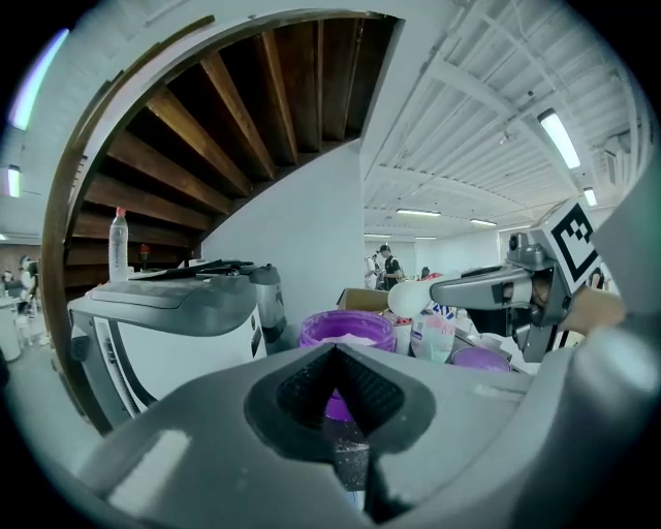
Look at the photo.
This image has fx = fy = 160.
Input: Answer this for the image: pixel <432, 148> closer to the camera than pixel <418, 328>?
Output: No
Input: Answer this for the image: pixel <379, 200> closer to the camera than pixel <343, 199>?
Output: No
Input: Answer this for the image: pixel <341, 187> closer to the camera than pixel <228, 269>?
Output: No
